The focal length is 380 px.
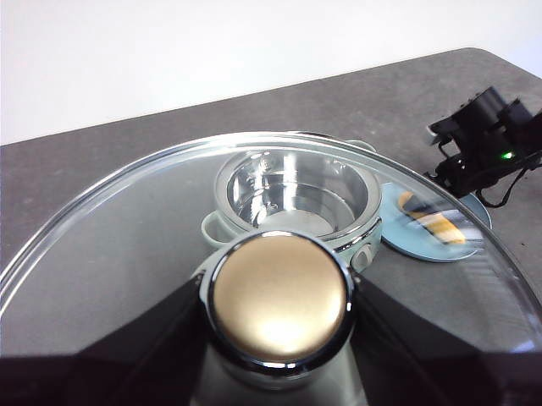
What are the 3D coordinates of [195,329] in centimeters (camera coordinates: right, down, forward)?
(-2.3, 3.5, 10.6)

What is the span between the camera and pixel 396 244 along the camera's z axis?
2.008 feet

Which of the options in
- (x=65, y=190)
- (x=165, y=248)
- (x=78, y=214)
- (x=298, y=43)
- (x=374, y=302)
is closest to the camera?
(x=374, y=302)

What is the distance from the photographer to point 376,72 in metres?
1.059

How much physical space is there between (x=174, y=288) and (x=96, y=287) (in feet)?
0.379

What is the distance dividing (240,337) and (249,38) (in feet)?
2.994

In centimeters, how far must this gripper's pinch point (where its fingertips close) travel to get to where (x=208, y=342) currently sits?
3.3

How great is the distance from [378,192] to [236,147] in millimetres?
316

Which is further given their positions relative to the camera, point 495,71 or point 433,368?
point 495,71

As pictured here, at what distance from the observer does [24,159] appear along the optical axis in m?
0.802

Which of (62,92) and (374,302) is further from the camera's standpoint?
(62,92)

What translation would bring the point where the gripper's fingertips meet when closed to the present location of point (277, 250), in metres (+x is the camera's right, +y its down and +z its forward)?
(0.000, -0.014, -0.026)

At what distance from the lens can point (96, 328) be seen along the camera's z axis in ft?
1.677

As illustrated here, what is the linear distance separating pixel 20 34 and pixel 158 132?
30.3cm

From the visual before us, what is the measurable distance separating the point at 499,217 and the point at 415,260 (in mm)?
190

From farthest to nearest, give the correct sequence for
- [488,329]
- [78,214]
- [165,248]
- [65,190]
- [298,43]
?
[298,43]
[65,190]
[165,248]
[488,329]
[78,214]

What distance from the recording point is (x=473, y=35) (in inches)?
45.55

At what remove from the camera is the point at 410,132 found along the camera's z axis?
85.2 cm

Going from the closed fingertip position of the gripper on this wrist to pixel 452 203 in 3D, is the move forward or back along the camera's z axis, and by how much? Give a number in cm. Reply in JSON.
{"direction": "forward", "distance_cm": 4.6}

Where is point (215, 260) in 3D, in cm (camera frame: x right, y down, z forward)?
(-1.7, 1.6, 10.8)

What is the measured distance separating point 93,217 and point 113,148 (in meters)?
0.708

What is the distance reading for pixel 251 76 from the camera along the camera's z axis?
3.180 feet

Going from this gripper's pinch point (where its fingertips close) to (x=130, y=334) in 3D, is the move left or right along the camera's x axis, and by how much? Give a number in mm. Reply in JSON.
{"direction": "left", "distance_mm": 33}

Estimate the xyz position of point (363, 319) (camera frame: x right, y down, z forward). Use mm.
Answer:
(23, 31, 103)

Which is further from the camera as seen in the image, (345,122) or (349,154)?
(345,122)

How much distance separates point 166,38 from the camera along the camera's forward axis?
0.828 meters

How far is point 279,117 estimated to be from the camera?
2.959ft
